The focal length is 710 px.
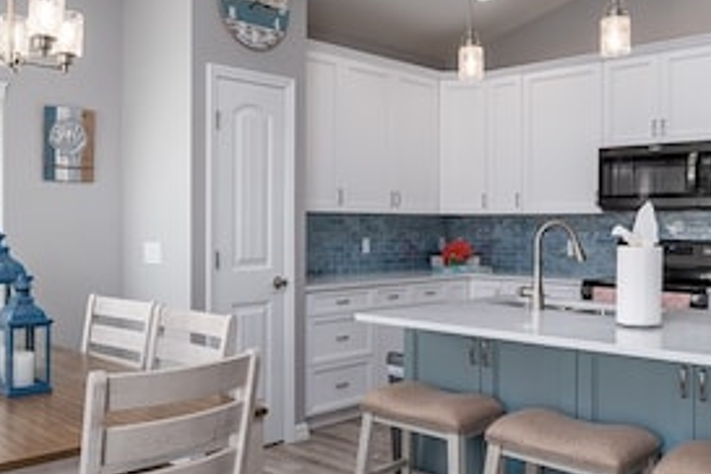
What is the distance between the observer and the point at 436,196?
5.53m

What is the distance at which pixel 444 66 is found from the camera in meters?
6.27

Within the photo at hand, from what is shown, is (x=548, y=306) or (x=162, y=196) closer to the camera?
(x=548, y=306)

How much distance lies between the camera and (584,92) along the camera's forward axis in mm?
5021

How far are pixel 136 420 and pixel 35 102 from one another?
2410 millimetres

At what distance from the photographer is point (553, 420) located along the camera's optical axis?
2478 millimetres

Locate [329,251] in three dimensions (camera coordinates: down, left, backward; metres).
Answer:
(0.10, 0.21, -5.14)

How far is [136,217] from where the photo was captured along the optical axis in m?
3.95

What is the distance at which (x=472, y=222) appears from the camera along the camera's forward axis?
608 cm

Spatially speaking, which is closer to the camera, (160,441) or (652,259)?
(160,441)

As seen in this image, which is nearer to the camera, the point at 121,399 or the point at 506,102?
the point at 121,399

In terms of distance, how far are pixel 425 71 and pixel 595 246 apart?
5.75 feet

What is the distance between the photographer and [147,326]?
8.26ft

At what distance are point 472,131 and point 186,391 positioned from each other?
4.30 m

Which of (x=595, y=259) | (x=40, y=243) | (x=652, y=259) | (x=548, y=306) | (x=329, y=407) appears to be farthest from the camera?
(x=595, y=259)

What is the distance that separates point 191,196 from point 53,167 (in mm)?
801

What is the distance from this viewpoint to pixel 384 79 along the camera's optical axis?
16.3 ft

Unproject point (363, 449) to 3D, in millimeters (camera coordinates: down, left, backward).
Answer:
(836, -15, -2852)

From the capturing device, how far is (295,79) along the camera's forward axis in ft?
13.8

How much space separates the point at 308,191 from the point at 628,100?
2175mm

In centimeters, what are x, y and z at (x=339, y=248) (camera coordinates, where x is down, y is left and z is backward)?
(8, 14, -522)

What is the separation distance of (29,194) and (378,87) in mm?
2436

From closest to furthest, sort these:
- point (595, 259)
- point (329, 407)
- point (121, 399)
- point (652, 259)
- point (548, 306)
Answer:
point (121, 399) < point (652, 259) < point (548, 306) < point (329, 407) < point (595, 259)
